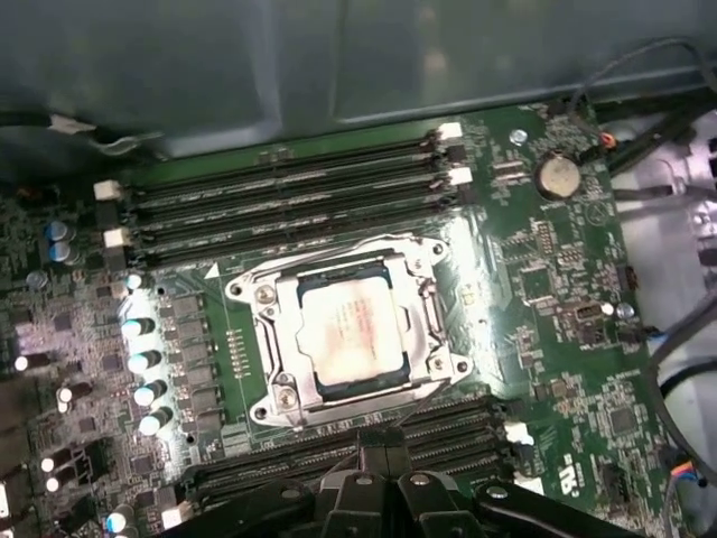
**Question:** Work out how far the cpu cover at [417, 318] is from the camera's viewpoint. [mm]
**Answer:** The depth is 200 mm.

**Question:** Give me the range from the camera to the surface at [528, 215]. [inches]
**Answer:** It's 8.5 in away.

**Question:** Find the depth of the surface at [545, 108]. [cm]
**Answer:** Roughly 22.0 cm.

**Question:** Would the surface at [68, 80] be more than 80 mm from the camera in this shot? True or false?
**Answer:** true

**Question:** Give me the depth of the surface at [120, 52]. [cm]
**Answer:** 12.3 cm or so.

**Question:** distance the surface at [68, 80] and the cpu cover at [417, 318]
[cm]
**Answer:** Roughly 15.4 cm in a straight line.

